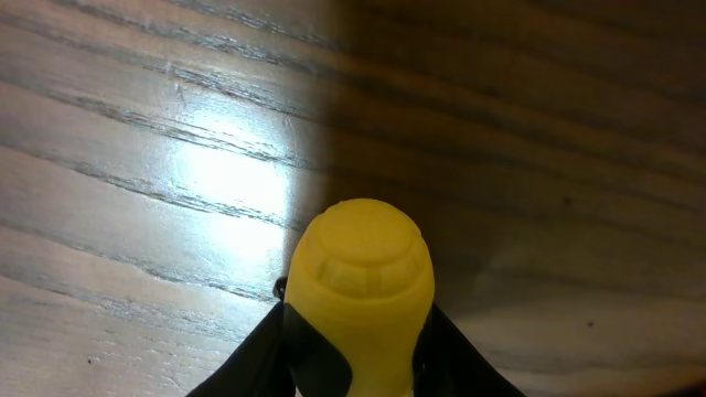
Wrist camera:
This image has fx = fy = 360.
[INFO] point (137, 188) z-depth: 80 millimetres
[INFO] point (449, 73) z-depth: 64 millimetres
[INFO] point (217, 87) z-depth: 67 millimetres
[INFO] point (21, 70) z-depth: 67 millimetres
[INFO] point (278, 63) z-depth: 64 millimetres
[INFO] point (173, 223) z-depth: 85 millimetres
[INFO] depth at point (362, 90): 66 millimetres
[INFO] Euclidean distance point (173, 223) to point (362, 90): 55 millimetres
